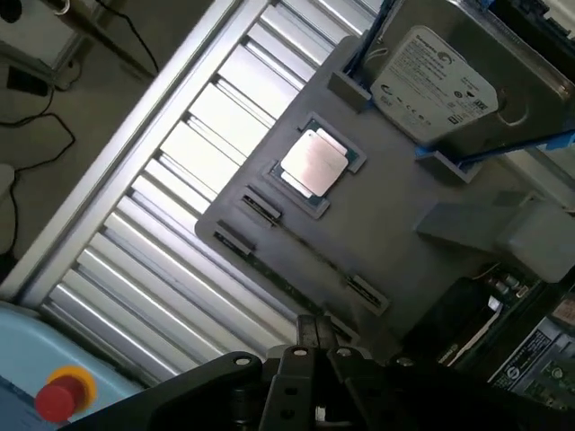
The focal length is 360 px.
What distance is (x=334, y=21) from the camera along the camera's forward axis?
29.0cm

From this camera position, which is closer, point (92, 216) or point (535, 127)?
point (535, 127)

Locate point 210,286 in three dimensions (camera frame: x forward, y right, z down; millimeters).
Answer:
(307, -66, 58)

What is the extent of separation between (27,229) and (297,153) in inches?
49.34

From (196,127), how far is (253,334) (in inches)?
7.25

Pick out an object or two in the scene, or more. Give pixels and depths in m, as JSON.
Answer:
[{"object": "hard drive", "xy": [436, 75], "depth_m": 0.189}, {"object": "red stop button", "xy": [63, 395], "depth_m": 0.248}, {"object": "silver processor", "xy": [314, 163], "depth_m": 0.274}, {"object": "ram", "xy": [310, 250], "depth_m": 0.292}, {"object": "grey holder", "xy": [377, 225], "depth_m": 0.291}]

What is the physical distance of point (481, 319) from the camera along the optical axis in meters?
0.220

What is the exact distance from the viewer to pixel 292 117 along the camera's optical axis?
287mm

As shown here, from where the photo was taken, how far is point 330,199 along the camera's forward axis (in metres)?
0.289

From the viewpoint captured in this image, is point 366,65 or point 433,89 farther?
point 366,65

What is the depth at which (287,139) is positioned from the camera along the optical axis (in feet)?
0.942

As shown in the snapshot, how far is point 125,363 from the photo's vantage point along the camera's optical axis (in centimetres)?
31.1

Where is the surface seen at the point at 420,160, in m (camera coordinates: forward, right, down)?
(0.279, 0.105, -0.047)

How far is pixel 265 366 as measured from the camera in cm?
10.7

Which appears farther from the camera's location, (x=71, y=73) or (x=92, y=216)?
(x=71, y=73)

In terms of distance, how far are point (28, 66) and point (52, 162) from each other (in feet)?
1.028

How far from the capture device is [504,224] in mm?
172

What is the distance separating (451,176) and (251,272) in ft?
0.570
